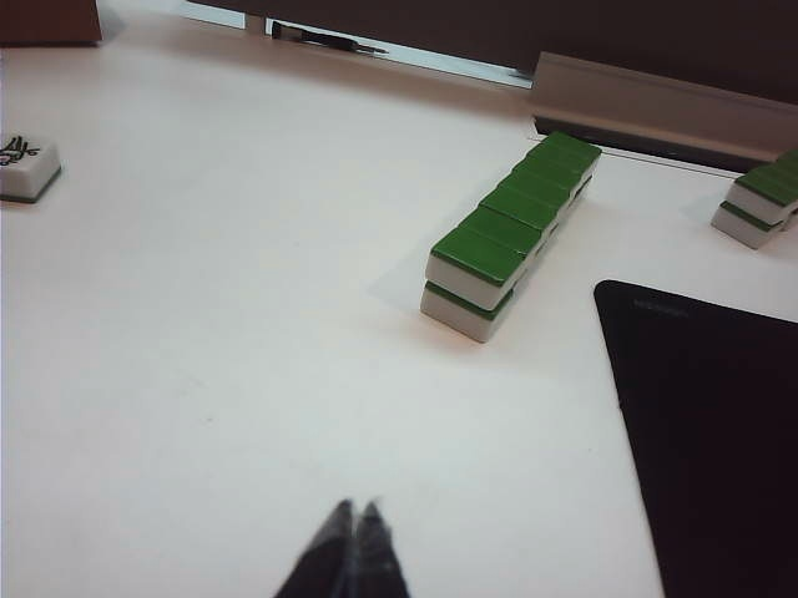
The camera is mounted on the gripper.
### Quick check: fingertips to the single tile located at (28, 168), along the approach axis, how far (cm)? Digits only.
25.6

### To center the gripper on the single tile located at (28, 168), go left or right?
left

